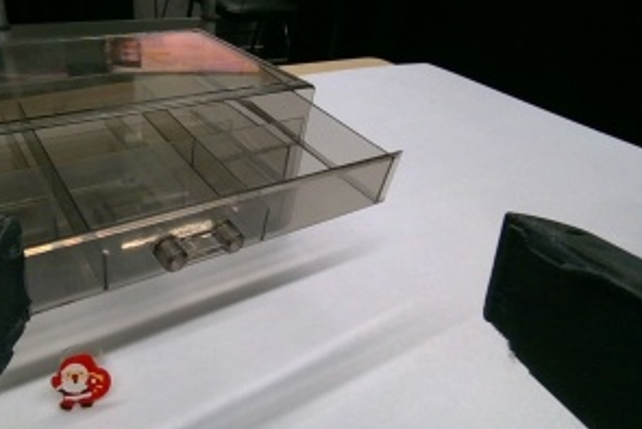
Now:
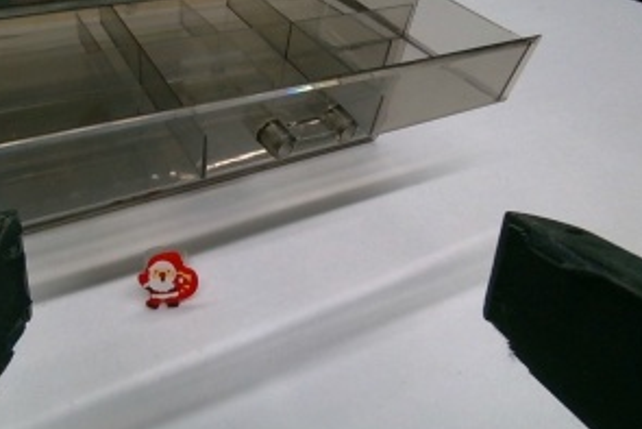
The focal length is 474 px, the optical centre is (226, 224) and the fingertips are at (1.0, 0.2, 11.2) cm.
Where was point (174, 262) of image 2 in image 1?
[86, 364]
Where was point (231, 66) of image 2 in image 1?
[141, 176]
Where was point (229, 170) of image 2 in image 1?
[130, 281]
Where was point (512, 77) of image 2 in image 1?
[384, 184]
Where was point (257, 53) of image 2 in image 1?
[166, 163]
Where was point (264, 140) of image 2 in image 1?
[159, 255]
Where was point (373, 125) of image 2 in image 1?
[263, 232]
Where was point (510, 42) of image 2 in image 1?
[378, 157]
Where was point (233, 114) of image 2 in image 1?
[132, 234]
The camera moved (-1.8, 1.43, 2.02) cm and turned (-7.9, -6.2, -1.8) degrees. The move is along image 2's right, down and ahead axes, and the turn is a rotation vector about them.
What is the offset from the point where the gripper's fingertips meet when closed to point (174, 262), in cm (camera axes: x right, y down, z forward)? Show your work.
Same point in image 1: (86, 364)
Lens distortion: small
With the camera's turn undone = (86, 364) rotated by (7.9, 6.2, 1.8) degrees = (140, 289)
Parallax in x = 140 − 174 = -34 px
Pixels from centre = 140 − 226 = -86 px
Depth = (focal length × move right − pixels from centre × move ahead) ÷ parallax = (474 × (-1.8) − (-86) × 2.02) ÷ (-34) = (-853.2 − (-173.72)) ÷ (-34) = -679.48 ÷ (-34) = 20.0 cm
Right of the camera = (x − centre x) × depth ÷ focal length = (174 − 226) × 20.0 ÷ 474 = -2.2 cm
Down from the camera = (y − centre y) × depth ÷ focal length = (262 − 224) × 20.0 ÷ 474 = 1.6 cm
From the fingertips = (right, down, depth) − fingertips = (-2.2, 1.6, 20.0) − (1.0, 0.2, 11.2) = (-3.2, 1.4, 8.8) cm
Between the fingers? no
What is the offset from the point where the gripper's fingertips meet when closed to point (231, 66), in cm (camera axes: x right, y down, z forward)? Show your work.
Same point in image 1: (141, 176)
Lens distortion: small
With the camera's turn undone = (141, 176) rotated by (7.9, 6.2, 1.8) degrees = (194, 108)
Parallax in y = 108 − 66 = 42 px
Pixels from centre = 108 − 224 = -116 px
Depth = (focal length × move down − pixels from centre × move ahead) ÷ parallax = (474 × 1.43 − (-116) × 2.02) ÷ 42 = (677.82 − (-234.32)) ÷ 42 = 912.14 ÷ 42 = 21.7 cm
Right of the camera = (x − centre x) × depth ÷ focal length = (231 − 226) × 21.7 ÷ 474 = 0.2 cm
Down from the camera = (y − centre y) × depth ÷ focal length = (66 − 224) × 21.7 ÷ 474 = -7.2 cm
From the fingertips = (right, down, depth) − fingertips = (0.2, -7.2, 21.7) − (1.0, 0.2, 11.2) = (-0.8, -7.4, 10.5) cm
Between the fingers? no
